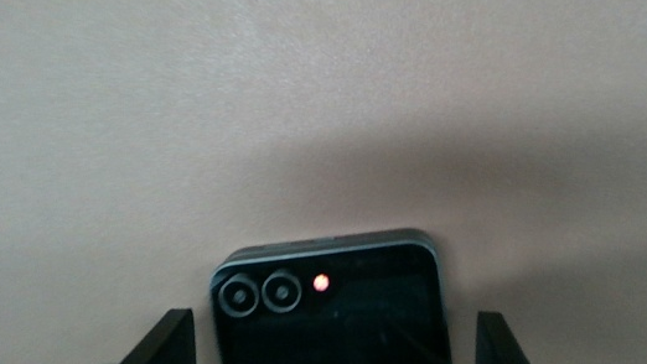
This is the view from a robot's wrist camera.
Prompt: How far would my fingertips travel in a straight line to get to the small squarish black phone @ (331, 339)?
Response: About 1.7 cm

